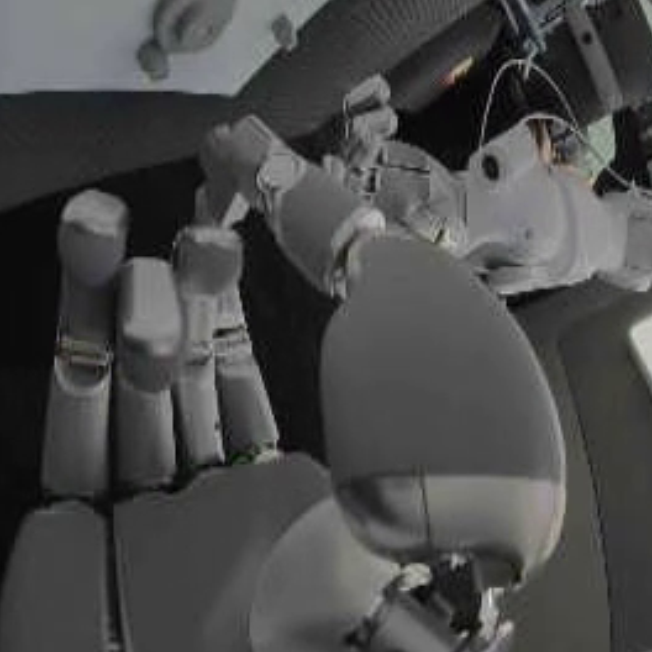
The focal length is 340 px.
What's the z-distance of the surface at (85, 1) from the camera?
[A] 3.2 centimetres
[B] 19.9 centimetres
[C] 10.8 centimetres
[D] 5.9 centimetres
C
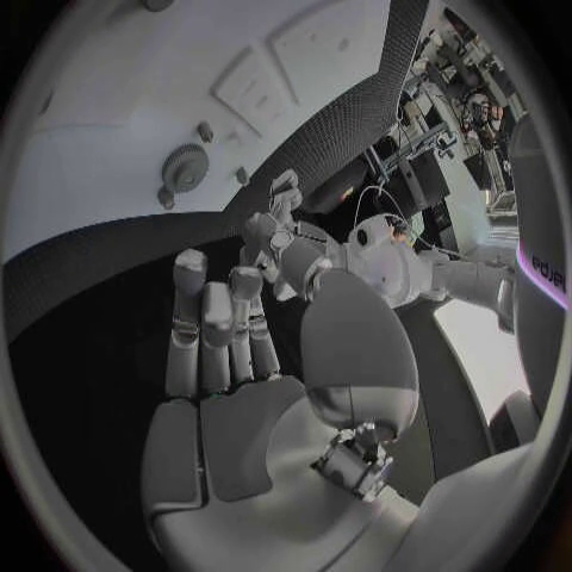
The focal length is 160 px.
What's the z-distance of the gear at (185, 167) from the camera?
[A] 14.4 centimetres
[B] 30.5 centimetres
A
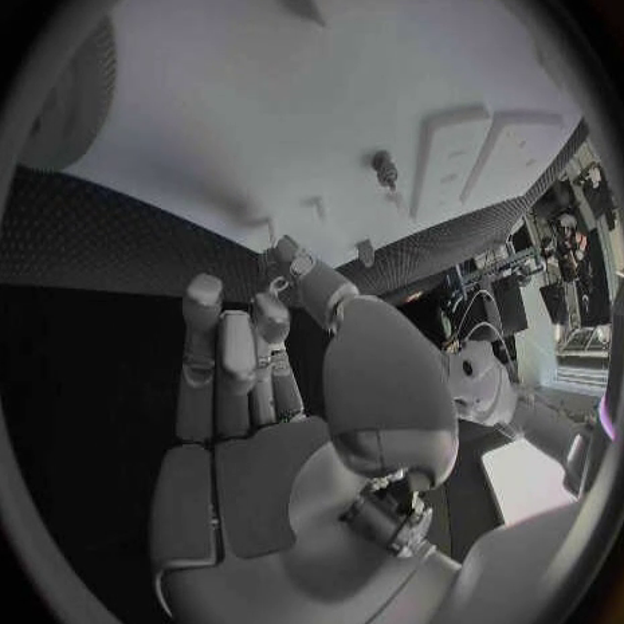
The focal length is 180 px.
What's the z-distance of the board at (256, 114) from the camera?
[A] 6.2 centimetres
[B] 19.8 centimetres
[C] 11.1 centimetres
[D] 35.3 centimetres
A
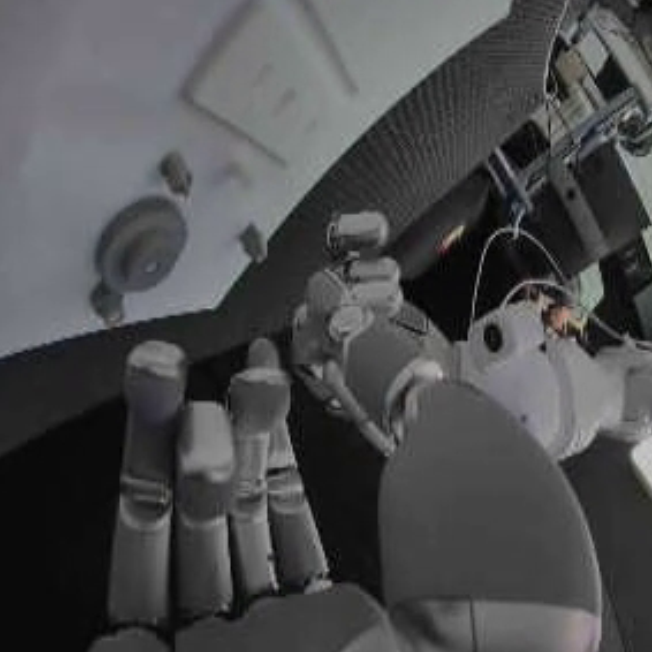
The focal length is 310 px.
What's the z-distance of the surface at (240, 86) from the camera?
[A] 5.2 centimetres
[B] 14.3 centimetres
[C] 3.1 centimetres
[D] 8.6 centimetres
B
